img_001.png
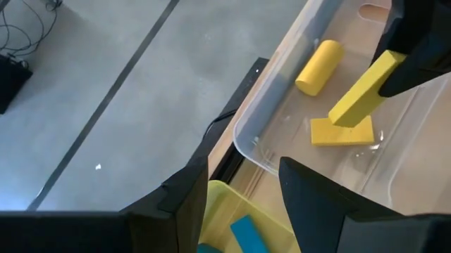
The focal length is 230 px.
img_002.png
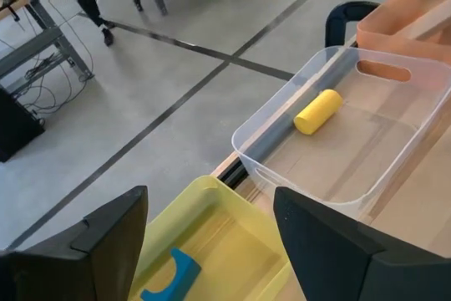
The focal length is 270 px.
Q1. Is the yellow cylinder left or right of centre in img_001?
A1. right

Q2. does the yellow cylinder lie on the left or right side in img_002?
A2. right

